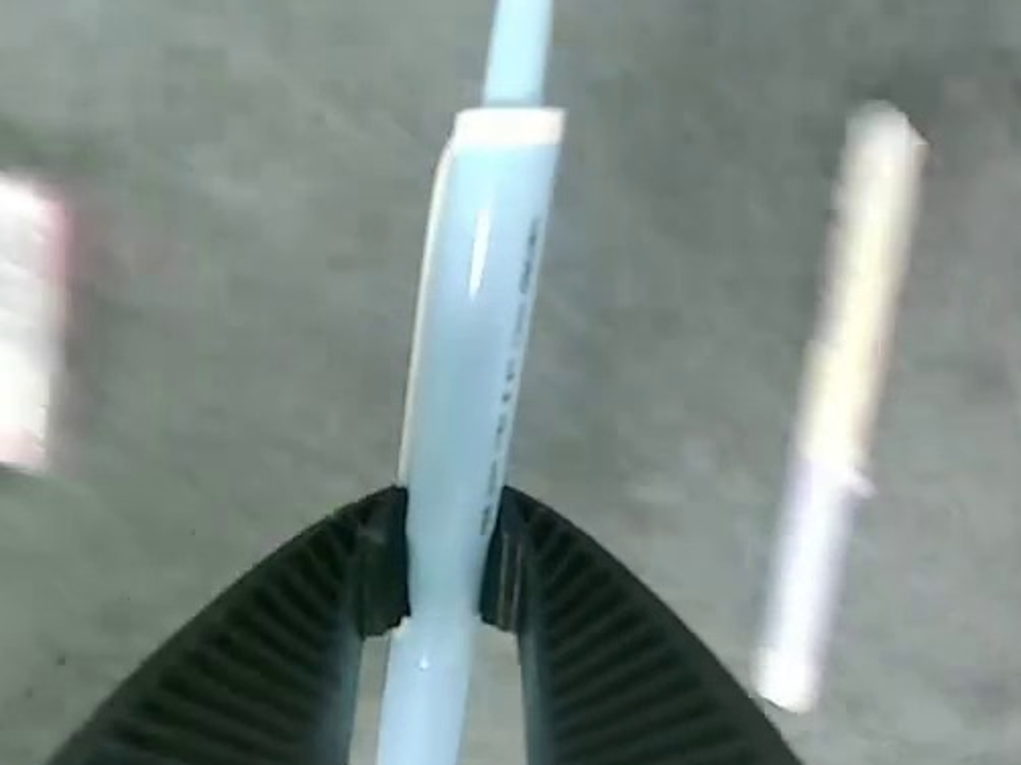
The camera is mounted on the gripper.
**Question:** Give your best guess for how wide the pale cream pen is. Answer in millimeters. A rough figure will do.
**Answer:** The width across the pale cream pen works out to 18mm.

**Question:** What does the pale cream pen measure lengthwise, in millimeters? A rough figure will do.
**Answer:** End to end, the pale cream pen spans about 149mm.

**Question:** Depth reading at the pale cream pen, in millimeters? A rough figure will do.
**Answer:** In this image, the depth of the pale cream pen is roughly 208mm.

